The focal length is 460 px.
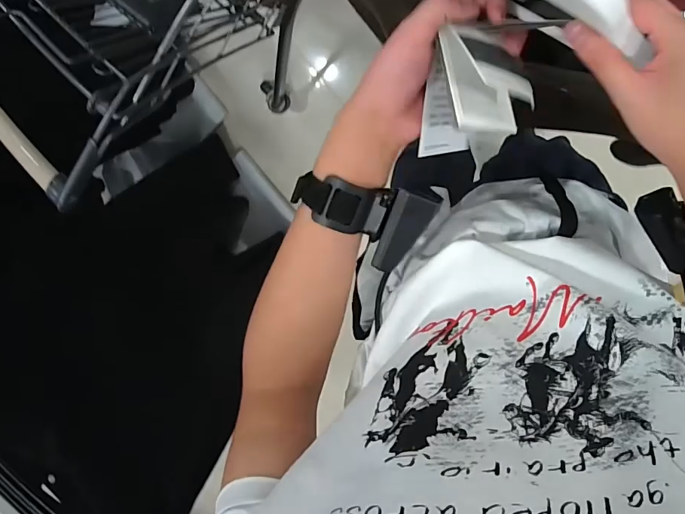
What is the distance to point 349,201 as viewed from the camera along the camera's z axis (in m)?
0.321

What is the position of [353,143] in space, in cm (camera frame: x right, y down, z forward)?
(0.6, -7.6, 30.7)

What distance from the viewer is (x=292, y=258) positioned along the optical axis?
0.342 meters

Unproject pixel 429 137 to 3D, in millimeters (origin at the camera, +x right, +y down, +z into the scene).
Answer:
(62, -86, 323)

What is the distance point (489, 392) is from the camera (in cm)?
24.4

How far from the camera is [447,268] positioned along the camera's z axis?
13.27 inches

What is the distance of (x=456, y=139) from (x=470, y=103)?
0.214ft

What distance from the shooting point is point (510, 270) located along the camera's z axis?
311 millimetres

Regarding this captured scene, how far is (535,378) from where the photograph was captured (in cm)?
24.1

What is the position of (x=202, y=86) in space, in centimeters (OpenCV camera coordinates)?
(-45.1, -50.1, 131.7)

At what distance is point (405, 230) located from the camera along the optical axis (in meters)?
0.334

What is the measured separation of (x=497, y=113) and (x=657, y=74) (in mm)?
107

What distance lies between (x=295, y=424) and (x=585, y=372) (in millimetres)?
208

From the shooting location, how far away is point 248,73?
128.5 centimetres

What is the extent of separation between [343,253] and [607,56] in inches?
9.01

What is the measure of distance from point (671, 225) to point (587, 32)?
0.159 metres

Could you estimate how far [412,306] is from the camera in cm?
34.7
